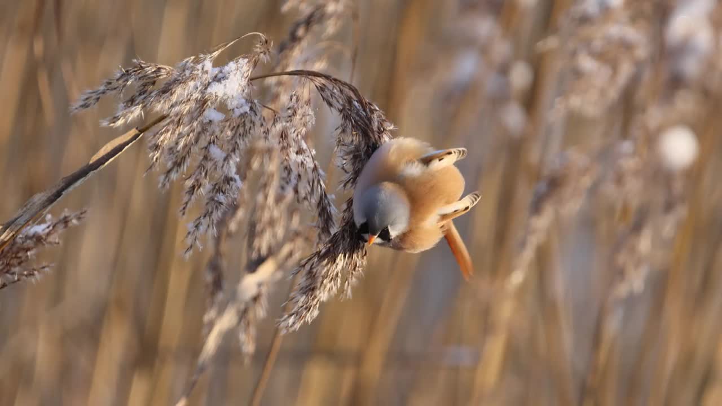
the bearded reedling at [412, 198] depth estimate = 565 mm
